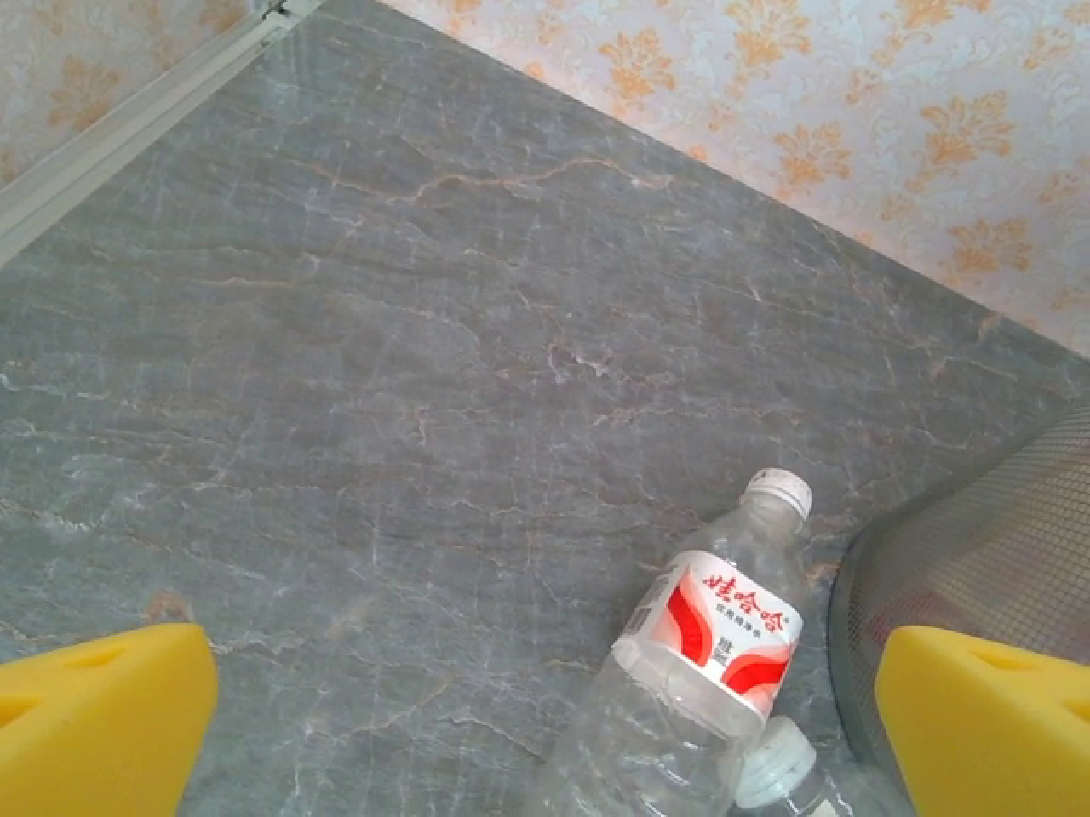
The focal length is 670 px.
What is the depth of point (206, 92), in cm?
42.1
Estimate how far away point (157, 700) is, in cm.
7.9
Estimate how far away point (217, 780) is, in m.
0.258
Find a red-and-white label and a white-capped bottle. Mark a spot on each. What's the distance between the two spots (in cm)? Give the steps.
Red-and-white label: at (705, 611), depth: about 27.6 cm
White-capped bottle: at (675, 707), depth: about 25.8 cm
Difference across the image: about 3.6 cm
Depth difference = 27.6 - 25.8 = 1.8 cm
Total distance = sqrt(difference across the image^2 + depth difference^2) = sqrt(3.6^2 + 1.8^2) = 4.0 cm
